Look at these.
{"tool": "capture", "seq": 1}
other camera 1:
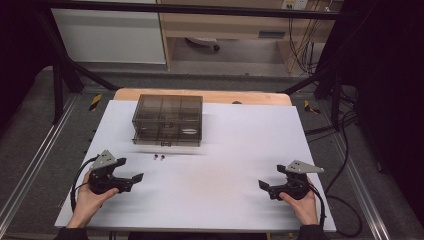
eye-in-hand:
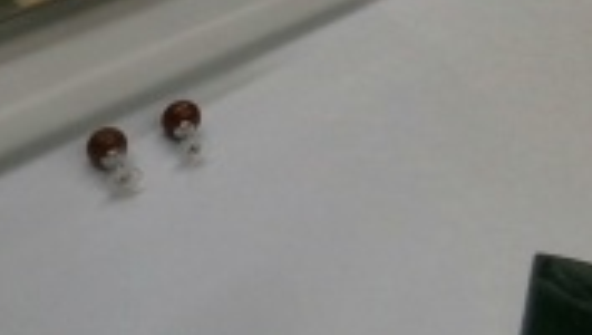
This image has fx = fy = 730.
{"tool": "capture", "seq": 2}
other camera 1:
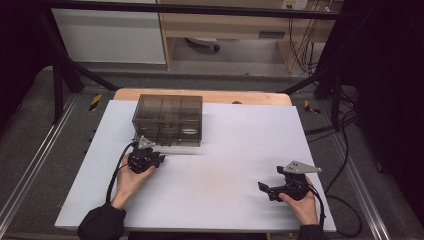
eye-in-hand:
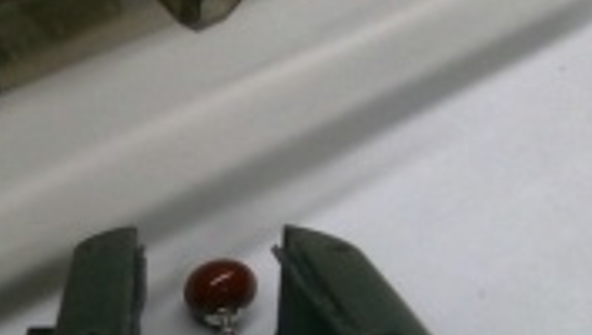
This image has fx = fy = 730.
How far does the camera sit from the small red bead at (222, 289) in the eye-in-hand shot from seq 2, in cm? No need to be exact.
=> 11 cm.
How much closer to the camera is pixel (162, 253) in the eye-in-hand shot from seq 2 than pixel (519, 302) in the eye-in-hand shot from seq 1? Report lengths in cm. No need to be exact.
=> 8 cm.
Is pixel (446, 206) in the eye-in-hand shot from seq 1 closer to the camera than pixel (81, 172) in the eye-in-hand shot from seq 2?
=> No.
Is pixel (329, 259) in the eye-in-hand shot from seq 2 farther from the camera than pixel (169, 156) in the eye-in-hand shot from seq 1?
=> No.
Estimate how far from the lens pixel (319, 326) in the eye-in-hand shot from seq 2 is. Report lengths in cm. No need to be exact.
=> 8 cm.
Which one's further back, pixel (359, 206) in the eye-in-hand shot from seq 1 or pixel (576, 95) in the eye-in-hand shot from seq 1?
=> Pixel (576, 95) in the eye-in-hand shot from seq 1.
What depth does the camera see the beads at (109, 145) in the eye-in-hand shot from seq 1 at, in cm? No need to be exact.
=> 19 cm.
